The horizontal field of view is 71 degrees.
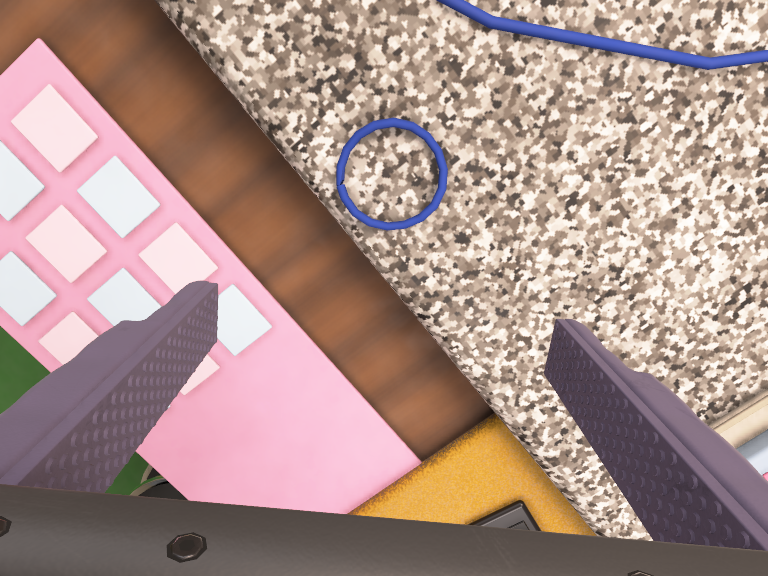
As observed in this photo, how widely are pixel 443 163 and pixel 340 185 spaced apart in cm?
6.6

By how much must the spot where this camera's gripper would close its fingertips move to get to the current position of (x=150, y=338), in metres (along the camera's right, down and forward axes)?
(-0.065, -0.002, -0.059)

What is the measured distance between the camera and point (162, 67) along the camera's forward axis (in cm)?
36.7

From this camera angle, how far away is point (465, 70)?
1.065 feet

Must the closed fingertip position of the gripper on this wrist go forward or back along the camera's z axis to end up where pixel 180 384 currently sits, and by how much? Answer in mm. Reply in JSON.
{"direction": "back", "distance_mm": 40}

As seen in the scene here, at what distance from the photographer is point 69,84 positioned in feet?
1.193

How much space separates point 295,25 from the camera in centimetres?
31.6

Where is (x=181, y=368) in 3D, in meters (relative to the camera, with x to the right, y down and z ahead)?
(-0.063, 0.025, 0.166)

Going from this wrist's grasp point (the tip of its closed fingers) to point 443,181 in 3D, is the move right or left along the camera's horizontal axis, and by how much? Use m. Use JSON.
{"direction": "right", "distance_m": 0.036}

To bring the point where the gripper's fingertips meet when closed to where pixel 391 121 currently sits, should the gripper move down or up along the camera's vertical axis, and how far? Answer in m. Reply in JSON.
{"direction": "up", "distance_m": 0.116}

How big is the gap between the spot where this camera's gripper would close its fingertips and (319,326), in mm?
222

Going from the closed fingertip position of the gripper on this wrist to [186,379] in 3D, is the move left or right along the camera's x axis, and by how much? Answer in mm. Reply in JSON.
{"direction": "left", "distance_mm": 64}

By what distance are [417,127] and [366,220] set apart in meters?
0.065

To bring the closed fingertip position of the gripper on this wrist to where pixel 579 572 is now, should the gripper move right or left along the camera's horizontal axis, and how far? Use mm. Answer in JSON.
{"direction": "right", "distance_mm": 25}

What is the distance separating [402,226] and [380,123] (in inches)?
2.57

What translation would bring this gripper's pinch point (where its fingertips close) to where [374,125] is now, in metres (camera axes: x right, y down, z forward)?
(-0.006, -0.114, 0.116)

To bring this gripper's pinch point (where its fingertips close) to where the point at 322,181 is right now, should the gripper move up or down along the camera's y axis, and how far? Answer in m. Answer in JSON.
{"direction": "up", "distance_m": 0.084}

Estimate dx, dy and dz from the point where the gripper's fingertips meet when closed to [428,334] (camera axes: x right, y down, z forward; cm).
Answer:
(3.5, 2.1, 21.8)

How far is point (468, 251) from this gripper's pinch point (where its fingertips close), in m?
0.165

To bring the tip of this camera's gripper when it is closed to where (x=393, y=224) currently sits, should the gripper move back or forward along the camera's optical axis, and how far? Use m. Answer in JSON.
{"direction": "forward", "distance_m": 0.139}
